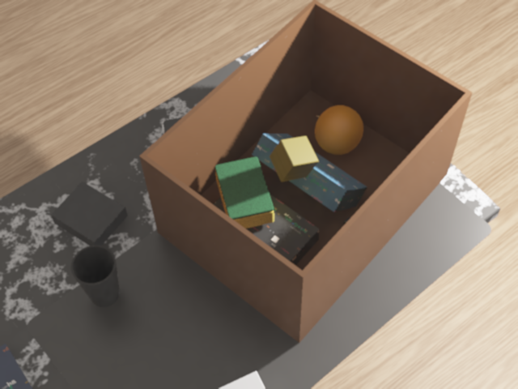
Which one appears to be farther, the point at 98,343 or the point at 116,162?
the point at 116,162

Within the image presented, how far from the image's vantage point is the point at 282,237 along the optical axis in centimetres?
134.3

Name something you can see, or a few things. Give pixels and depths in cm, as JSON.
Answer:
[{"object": "cup", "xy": [95, 271], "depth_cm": 132.2}, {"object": "sponge", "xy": [244, 192], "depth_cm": 133.6}]

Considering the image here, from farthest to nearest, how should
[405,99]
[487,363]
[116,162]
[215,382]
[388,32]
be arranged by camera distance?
[388,32] → [487,363] → [116,162] → [405,99] → [215,382]

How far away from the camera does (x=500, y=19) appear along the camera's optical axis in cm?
246.6

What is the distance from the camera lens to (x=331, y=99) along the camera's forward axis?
152.4 centimetres

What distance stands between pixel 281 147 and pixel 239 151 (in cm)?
16.3

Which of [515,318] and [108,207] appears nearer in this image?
[108,207]

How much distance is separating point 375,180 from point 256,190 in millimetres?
229

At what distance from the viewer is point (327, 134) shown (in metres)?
1.42

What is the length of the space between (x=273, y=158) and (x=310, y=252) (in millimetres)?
166

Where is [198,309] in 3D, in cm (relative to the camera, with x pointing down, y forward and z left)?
(17.8, 132.5, 9.4)

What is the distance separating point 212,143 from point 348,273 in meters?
0.30

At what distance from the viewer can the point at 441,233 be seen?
138.9 centimetres

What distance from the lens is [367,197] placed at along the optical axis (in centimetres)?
142.5

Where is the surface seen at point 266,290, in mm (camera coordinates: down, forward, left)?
(139, 1233, -11)

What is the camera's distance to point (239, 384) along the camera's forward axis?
3.883 feet

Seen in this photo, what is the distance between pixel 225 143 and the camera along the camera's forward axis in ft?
4.58
